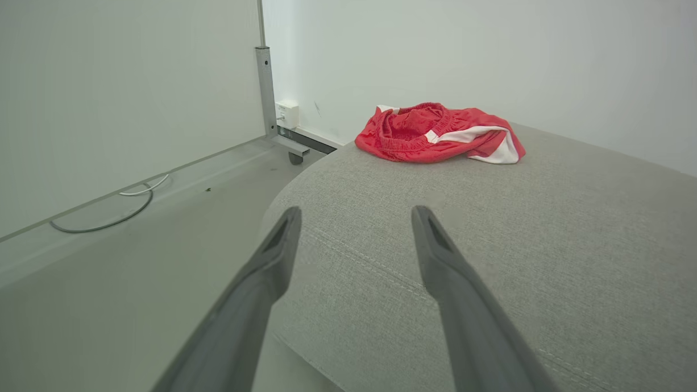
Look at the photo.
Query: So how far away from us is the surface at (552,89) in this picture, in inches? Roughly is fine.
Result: 25
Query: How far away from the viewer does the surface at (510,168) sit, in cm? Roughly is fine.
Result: 36
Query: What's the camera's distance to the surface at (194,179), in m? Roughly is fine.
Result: 0.89
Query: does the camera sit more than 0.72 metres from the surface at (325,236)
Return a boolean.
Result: false
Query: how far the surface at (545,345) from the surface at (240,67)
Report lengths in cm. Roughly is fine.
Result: 96
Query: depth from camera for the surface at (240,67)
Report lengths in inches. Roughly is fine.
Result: 34
